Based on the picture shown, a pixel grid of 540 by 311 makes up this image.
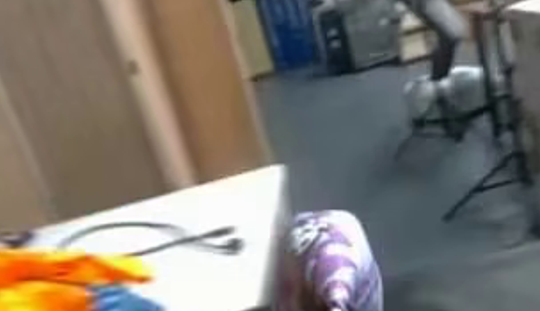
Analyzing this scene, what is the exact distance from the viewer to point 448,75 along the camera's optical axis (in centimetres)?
367.8

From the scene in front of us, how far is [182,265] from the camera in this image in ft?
2.975

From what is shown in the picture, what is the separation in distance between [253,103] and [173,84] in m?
0.410

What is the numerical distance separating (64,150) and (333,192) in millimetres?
1593

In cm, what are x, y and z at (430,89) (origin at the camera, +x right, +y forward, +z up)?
(104.2, 372.3, 42.1)

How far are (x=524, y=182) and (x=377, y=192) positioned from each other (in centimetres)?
75.6

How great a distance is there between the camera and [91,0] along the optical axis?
1794 mm

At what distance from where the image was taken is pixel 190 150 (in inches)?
93.50

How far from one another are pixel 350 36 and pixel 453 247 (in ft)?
14.588

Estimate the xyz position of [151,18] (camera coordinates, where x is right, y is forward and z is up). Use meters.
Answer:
(-0.435, 2.241, 0.507)

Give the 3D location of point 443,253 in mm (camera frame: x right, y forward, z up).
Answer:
(675, 2210, -380)

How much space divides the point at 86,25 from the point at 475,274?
1.531 meters

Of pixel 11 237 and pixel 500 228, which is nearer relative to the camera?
pixel 11 237

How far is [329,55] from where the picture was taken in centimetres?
674.9

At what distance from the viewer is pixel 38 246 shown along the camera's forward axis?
3.968 ft

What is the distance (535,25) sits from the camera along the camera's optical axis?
1.609 metres

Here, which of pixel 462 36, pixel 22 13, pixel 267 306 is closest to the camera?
pixel 267 306

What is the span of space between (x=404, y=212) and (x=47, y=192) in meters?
1.527

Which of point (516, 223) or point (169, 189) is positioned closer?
point (169, 189)

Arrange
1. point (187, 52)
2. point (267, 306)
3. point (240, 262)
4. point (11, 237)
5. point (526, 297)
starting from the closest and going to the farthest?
1. point (526, 297)
2. point (267, 306)
3. point (240, 262)
4. point (11, 237)
5. point (187, 52)

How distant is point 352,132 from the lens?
13.803 ft

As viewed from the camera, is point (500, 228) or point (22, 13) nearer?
point (22, 13)

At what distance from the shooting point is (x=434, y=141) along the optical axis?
11.425 feet
